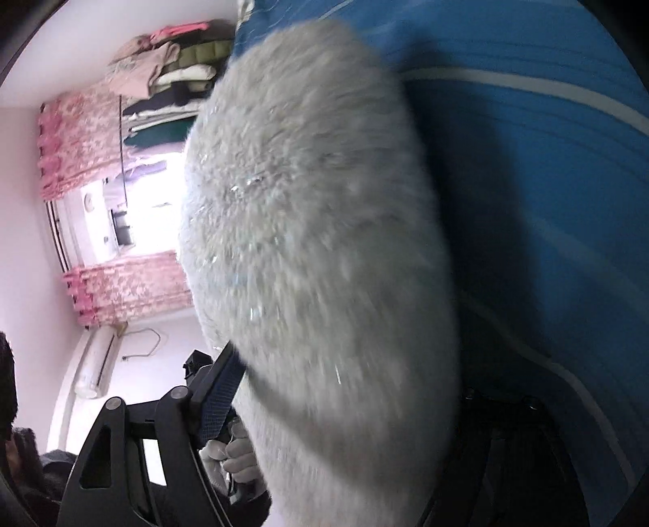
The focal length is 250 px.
I want to know how far the surface at x=108, y=235 is from the camera. (Unit: feet)
9.1 feet or so.

